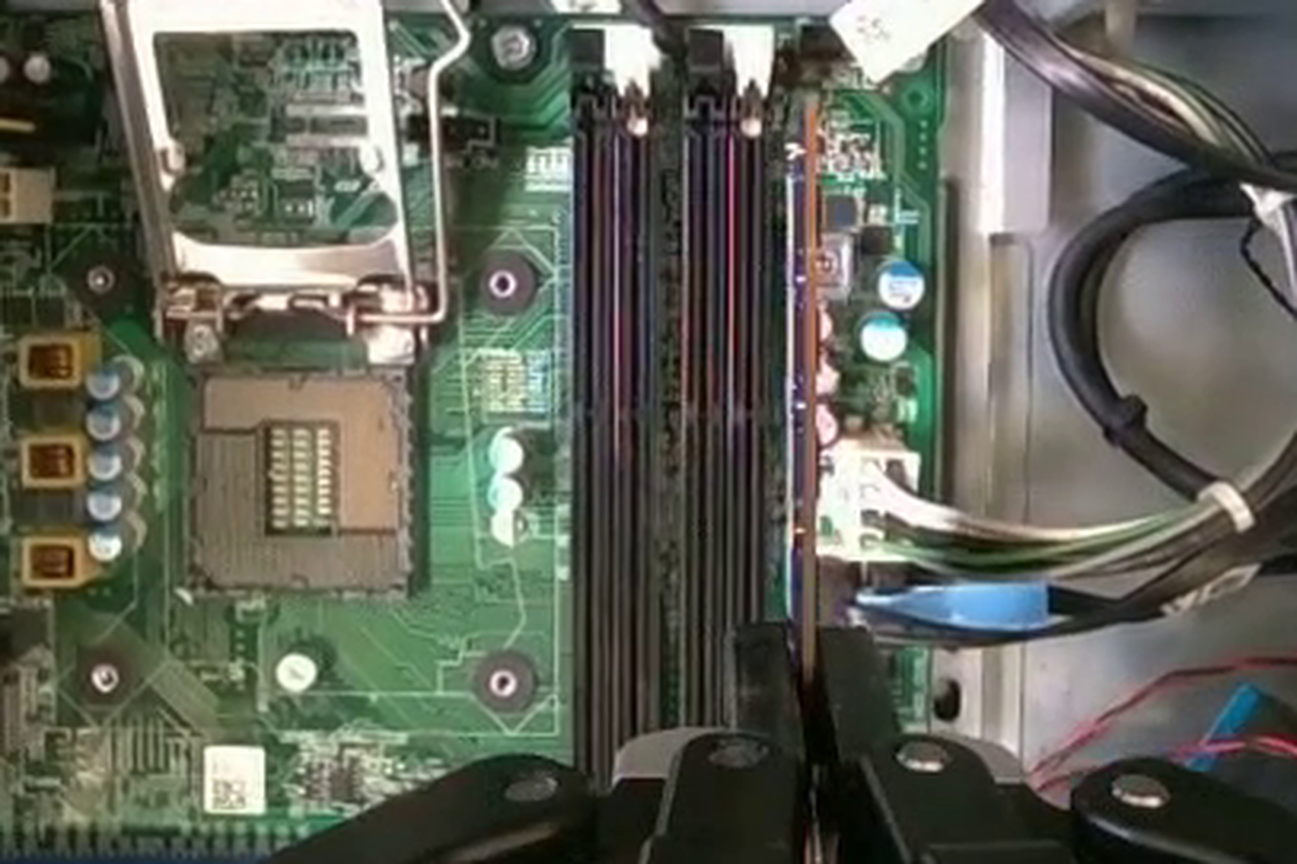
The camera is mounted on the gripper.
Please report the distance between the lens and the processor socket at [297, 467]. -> ~23.4 cm
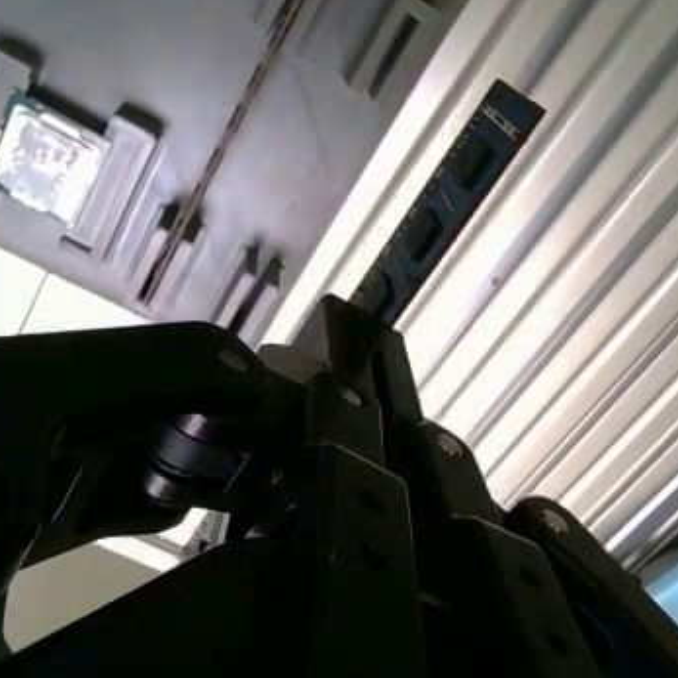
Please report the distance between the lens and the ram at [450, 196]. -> ~14.1 cm
